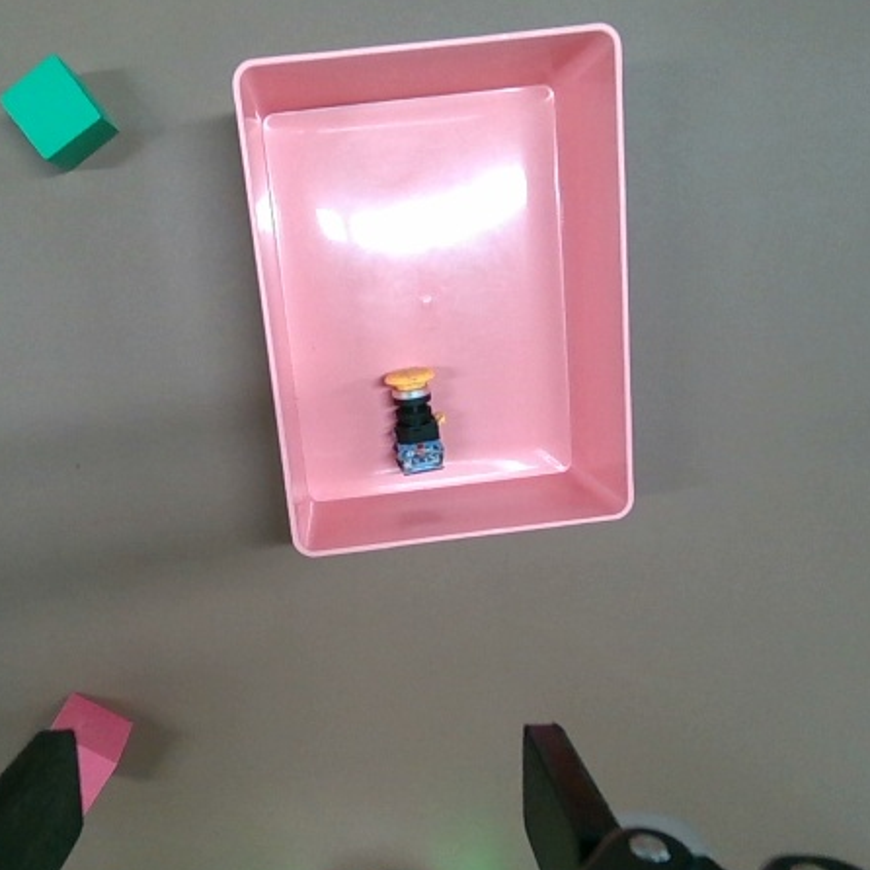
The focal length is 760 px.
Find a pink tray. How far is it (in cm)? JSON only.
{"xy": [435, 184], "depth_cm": 56.5}
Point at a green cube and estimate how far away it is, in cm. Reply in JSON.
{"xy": [49, 106], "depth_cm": 49.3}
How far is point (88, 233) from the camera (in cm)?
56.3
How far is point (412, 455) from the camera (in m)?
0.594
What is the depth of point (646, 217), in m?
0.579
